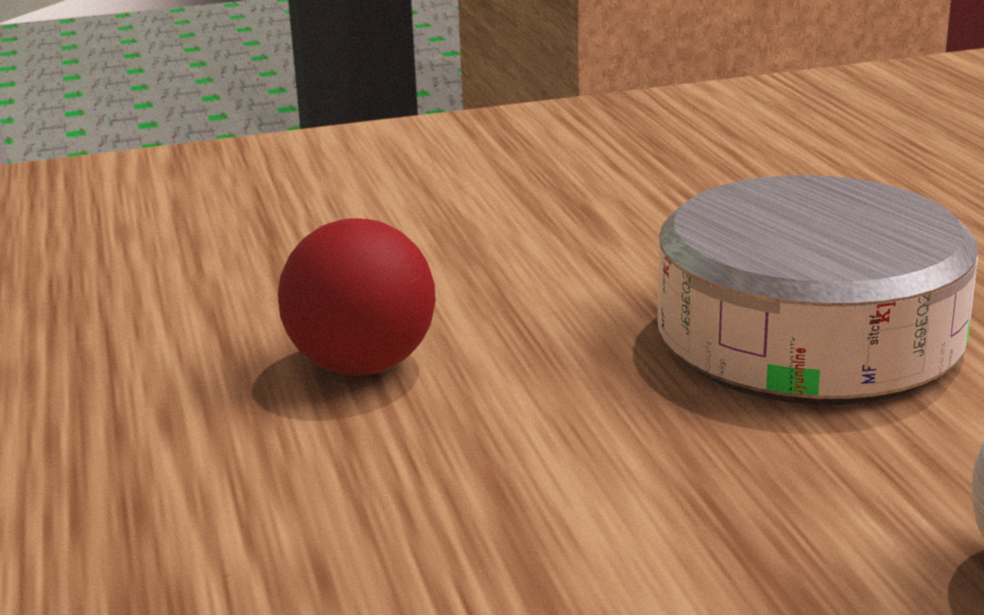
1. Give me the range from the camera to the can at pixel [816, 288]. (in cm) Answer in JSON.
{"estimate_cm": 35.9}
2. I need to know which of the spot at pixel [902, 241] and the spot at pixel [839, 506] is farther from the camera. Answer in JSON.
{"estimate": "spot at pixel [902, 241]"}
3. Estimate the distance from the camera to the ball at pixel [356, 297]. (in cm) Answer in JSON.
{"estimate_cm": 37.2}
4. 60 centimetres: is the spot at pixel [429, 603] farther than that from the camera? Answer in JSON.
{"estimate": false}
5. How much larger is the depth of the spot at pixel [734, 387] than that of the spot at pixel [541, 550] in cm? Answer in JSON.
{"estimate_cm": 6.0}
